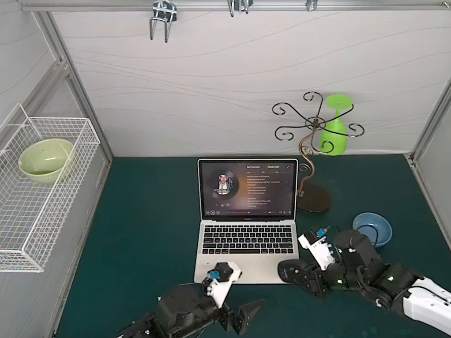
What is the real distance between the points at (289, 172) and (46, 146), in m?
0.640
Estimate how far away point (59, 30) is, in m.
0.893
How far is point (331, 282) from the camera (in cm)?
70.5
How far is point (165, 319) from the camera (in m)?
0.594
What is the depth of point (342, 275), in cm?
68.0
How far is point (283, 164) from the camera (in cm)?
98.2
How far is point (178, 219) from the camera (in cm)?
104.7
